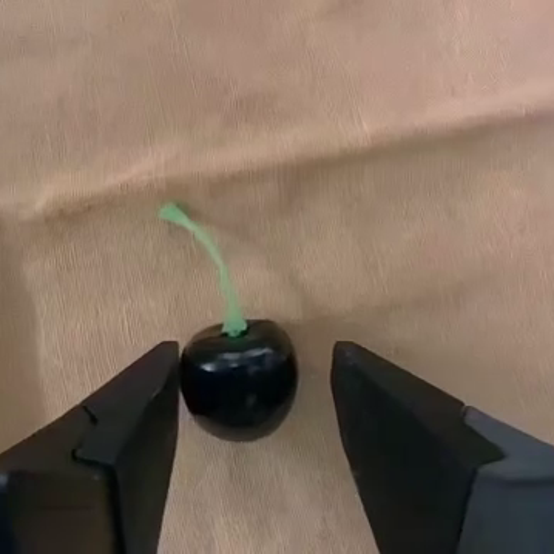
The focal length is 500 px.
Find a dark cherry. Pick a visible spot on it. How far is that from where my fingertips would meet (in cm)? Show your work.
Where the fingertips would meet: at (265, 368), depth ≈ 11.0 cm
Dark cherry: at (239, 378), depth ≈ 9.9 cm
Forward = object depth - fingertip depth = 9.9 - 11.0 = -1.1 cm
Right of the fingertips ≈ -0.6 cm
Down from the fingertips ≈ 0.0 cm
Straight-line distance = √(forward² + right² + down²) = √((-1.1)² + (-0.6)² + 0.0²) = 1.3 cm
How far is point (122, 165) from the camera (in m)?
0.114
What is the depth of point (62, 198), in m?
0.114
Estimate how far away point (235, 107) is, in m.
0.115
